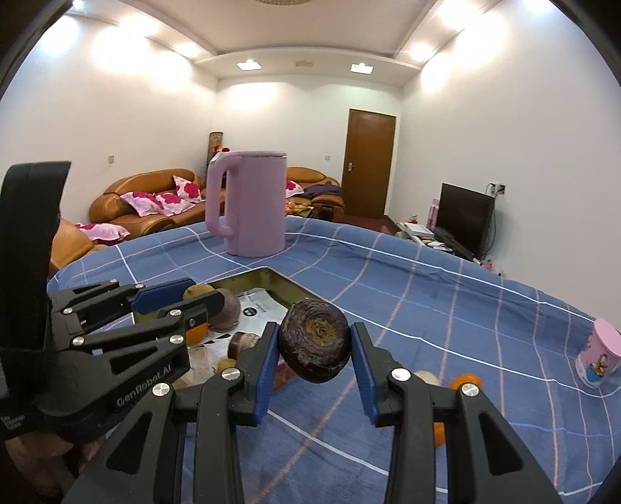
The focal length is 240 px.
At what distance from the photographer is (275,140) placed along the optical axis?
3.85 metres

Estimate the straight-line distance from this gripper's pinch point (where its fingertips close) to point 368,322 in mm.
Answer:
198

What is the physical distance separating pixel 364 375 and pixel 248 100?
4.86 meters

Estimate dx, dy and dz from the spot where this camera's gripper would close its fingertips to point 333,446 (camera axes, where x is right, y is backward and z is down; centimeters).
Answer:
(1.5, -2.0, 10.6)

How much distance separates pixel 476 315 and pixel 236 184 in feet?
1.60

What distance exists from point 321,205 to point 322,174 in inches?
37.83

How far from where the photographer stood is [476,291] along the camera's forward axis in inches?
13.57

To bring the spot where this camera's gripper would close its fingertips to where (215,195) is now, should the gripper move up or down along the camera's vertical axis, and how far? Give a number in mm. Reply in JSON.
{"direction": "up", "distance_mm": 162}

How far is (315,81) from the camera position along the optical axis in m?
3.39

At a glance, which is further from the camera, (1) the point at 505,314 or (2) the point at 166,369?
(1) the point at 505,314

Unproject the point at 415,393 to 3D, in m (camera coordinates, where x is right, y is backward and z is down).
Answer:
(0.033, -0.064, 0.041)

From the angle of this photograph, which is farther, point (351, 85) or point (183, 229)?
point (351, 85)

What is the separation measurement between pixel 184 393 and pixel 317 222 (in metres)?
0.50

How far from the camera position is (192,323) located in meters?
0.13

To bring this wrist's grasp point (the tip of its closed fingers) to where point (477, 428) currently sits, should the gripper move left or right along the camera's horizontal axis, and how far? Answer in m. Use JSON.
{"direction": "right", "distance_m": 0.046}

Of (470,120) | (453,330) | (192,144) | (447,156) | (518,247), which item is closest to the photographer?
(453,330)

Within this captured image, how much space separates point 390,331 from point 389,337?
0.050 feet

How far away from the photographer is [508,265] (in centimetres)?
114.4

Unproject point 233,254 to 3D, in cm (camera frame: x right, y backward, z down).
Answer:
(-16.4, -47.2, -2.4)

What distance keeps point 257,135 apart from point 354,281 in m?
4.34

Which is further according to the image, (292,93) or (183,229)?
(292,93)

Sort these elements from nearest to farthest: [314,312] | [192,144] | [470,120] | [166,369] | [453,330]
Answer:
[166,369]
[314,312]
[453,330]
[470,120]
[192,144]

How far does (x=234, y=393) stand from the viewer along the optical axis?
0.07 metres

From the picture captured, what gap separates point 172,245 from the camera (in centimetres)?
43.8

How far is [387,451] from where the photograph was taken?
14.3cm

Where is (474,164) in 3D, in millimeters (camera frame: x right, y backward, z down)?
(1354, -1534, -861)

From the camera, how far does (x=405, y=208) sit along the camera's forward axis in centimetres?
333.9
